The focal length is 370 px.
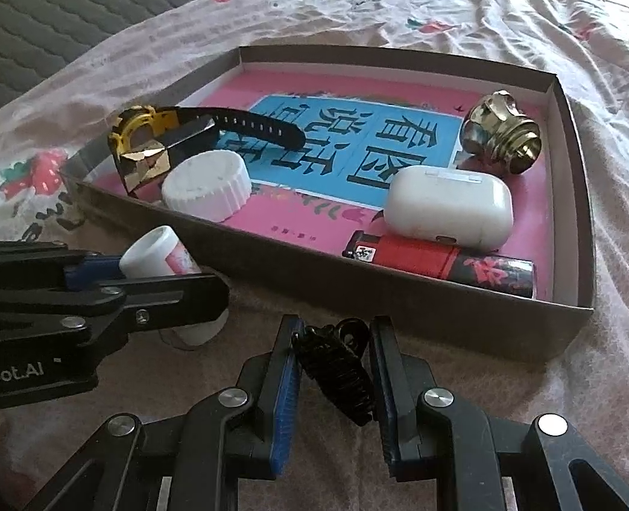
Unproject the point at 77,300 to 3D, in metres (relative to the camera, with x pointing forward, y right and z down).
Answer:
(0.093, -0.070, 0.014)

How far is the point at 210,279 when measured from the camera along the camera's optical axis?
135 millimetres

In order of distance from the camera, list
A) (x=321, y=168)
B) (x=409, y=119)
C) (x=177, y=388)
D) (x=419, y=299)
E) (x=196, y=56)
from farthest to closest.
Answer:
(x=196, y=56) > (x=409, y=119) > (x=321, y=168) > (x=177, y=388) > (x=419, y=299)

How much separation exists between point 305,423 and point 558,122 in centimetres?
23.3

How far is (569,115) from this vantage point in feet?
0.575

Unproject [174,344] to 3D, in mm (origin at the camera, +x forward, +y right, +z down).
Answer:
(161, -65, 42)

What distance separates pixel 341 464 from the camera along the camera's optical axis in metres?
0.116

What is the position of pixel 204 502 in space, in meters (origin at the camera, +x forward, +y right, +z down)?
(0.052, -0.020, 0.043)

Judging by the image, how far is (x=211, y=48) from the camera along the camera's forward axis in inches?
16.24

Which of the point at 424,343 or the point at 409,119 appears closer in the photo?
the point at 424,343

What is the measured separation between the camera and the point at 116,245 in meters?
0.203

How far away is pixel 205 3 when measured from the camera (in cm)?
59.7

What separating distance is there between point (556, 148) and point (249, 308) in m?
0.200

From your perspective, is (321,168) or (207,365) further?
(321,168)

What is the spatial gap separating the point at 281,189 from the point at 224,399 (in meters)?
0.141

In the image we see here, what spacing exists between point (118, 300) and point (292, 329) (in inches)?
2.19

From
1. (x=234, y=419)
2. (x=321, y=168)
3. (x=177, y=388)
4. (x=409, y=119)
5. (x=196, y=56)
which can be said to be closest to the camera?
(x=234, y=419)

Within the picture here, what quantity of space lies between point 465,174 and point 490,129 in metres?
0.036

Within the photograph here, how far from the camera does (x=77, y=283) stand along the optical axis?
5.19 inches

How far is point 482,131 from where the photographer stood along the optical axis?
0.175 m

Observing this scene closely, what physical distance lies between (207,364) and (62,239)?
15.1cm

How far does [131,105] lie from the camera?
12.93 inches

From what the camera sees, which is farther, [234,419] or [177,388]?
[177,388]
